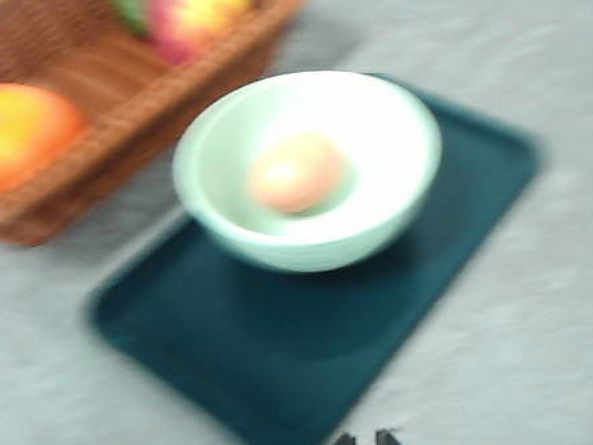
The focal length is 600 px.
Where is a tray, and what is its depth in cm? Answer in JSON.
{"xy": [275, 350], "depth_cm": 32.0}
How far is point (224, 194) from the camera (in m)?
0.345
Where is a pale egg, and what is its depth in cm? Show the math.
Pixel: (297, 170)
Edge pixels: (266, 203), (329, 139)
Span in pixels = sqrt((329 - 266)**2 + (203 - 139)**2) = 90 px
Physical span ~ 5.3 cm
Depth = focal length * physical span / span in pixels = 600 * 5.3 / 90 = 35.3 cm
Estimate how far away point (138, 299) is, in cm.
34.2
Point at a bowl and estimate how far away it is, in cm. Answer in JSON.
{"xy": [386, 133], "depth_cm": 35.1}
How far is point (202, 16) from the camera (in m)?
0.393
